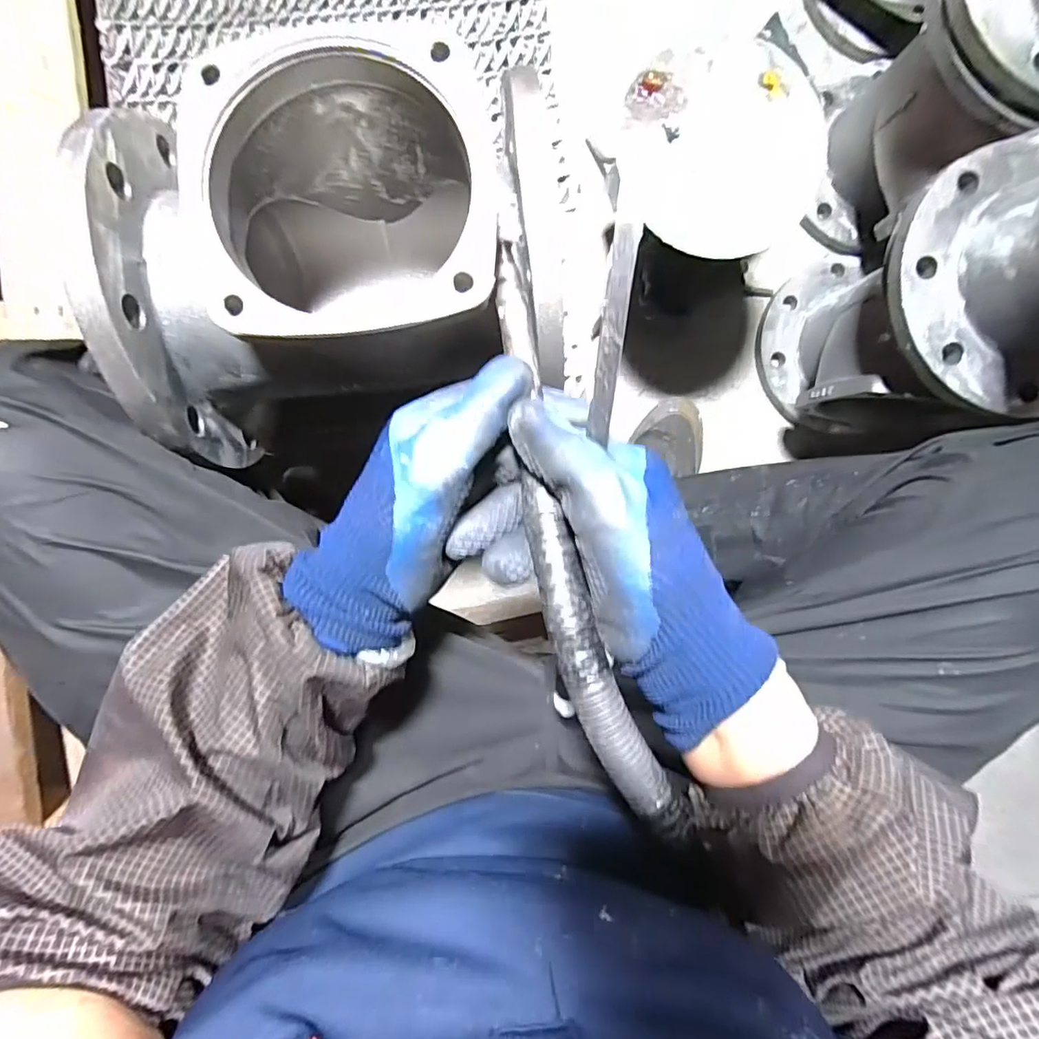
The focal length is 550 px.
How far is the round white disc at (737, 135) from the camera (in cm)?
44.0
